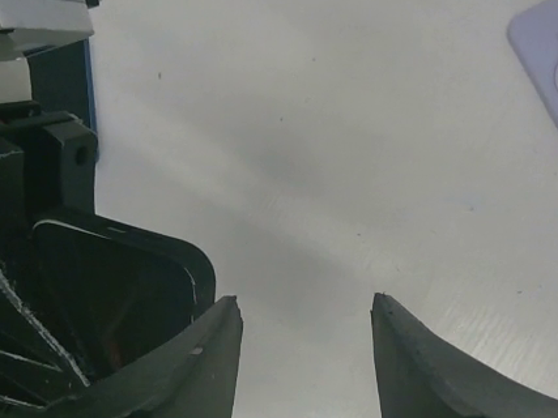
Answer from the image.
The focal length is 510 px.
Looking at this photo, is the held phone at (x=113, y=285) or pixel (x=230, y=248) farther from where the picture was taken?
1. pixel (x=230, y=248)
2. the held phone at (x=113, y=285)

1.

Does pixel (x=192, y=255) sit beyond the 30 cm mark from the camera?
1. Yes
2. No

2.

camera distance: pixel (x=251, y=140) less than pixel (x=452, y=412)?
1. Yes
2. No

2.

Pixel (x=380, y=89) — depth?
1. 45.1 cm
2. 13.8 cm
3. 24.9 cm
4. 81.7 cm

1.

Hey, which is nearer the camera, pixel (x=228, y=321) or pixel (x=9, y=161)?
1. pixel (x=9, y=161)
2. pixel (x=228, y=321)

2.

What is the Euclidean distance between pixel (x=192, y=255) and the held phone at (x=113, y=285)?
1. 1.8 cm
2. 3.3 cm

2.

